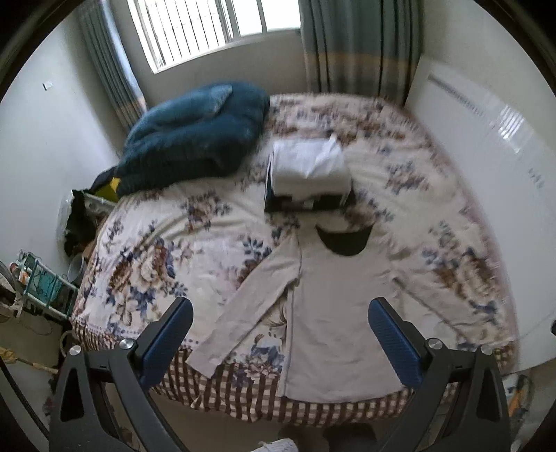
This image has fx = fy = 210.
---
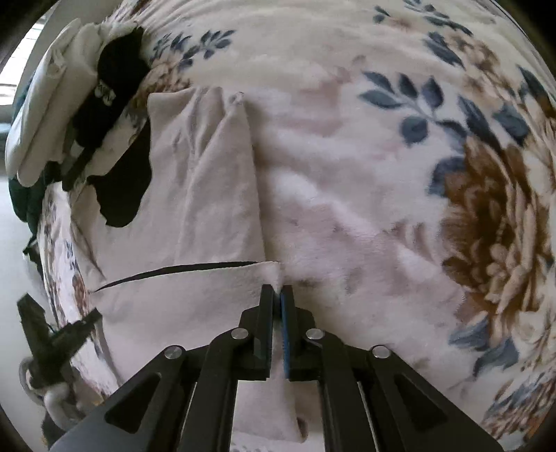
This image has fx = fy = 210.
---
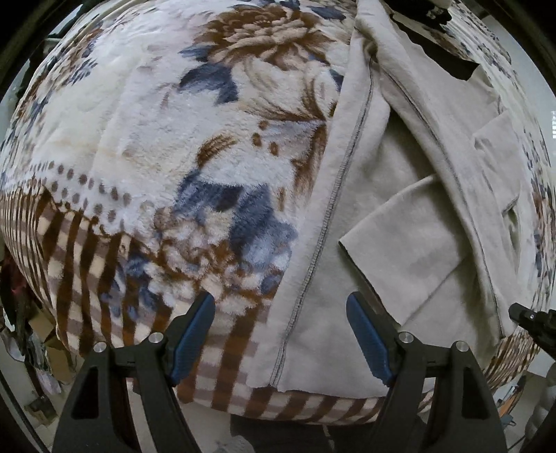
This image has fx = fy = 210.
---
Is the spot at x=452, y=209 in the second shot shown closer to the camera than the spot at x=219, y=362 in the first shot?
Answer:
Yes
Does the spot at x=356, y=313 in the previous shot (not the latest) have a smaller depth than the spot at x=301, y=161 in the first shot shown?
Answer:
Yes
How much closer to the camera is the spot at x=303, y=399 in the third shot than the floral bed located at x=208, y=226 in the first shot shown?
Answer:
18 in
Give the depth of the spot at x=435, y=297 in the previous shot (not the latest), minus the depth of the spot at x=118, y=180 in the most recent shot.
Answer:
-6 in
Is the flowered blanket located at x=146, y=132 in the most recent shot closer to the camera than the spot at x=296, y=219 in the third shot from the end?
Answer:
Yes
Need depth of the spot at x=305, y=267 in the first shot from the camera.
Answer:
Approximately 25 in
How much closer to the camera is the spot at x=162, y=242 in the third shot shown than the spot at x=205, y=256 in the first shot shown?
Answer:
16 in
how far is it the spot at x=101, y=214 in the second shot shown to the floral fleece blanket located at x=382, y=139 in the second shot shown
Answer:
Approximately 14 in
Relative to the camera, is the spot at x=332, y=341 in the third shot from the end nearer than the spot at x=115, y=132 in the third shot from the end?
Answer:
Yes
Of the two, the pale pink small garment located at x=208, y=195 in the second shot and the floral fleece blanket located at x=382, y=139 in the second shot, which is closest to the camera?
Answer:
The floral fleece blanket
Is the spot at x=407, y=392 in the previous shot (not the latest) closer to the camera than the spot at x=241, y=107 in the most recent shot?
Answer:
Yes
